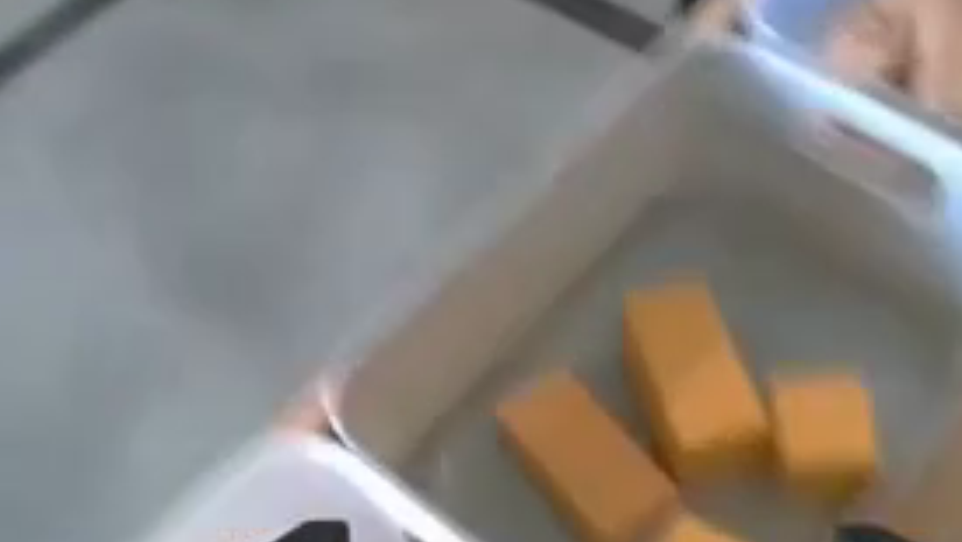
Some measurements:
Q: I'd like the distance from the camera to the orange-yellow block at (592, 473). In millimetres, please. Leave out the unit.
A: 361
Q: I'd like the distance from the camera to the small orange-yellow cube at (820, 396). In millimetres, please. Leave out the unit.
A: 359
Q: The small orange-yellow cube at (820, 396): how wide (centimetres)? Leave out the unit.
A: 3.0
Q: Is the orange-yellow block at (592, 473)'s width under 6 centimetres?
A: Yes.
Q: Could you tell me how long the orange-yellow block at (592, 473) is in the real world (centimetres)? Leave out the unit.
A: 6.2
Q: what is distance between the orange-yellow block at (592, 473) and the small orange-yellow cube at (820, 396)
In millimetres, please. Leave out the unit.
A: 76
